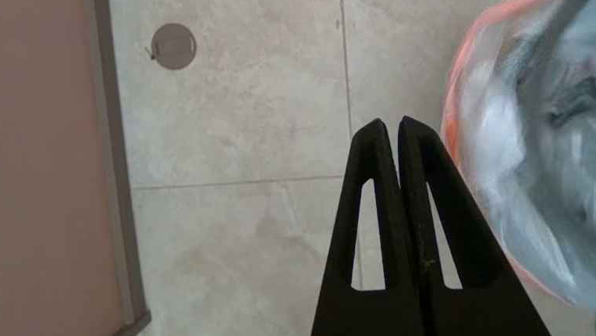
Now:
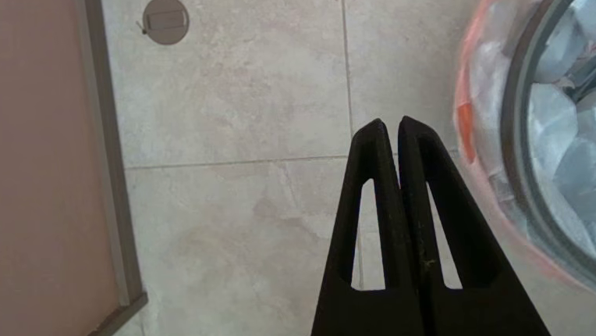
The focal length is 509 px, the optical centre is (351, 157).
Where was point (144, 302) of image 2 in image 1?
[147, 320]
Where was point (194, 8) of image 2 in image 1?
[201, 34]
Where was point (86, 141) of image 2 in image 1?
[96, 161]
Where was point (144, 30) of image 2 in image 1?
[153, 55]
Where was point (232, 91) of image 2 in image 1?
[237, 114]
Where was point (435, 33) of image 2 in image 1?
[431, 58]
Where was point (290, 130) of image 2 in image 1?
[293, 151]
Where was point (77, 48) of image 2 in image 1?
[88, 73]
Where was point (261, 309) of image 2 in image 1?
[263, 327]
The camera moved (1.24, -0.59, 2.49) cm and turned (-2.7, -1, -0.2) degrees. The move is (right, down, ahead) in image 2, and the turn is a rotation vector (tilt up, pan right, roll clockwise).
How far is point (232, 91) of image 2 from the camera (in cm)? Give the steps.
Match in image 1: (237, 114)
Lens distortion: small
Without the rotation = (237, 114) rotated by (2.7, 1, 0.2) degrees = (246, 90)
Disparity in x = 246 − 232 = 14 px
Pixels from centre = 246 − 351 = -105 px
Depth = (focal length × move right − pixels from centre × move ahead) / disparity = (509 × 1.24 − (-105) × 2.49) / 14 = (631.16 − (-261.45)) / 14 = 892.61 / 14 = 63.8 cm
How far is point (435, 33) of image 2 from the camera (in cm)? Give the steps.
Match in image 1: (431, 58)
Lens distortion: small
Without the rotation = (431, 58) rotated by (2.7, 1, 0.2) degrees = (441, 33)
Disparity in x = 441 − 435 = 6 px, too small to triangulate
Depth by eye ≈ 61.1 cm
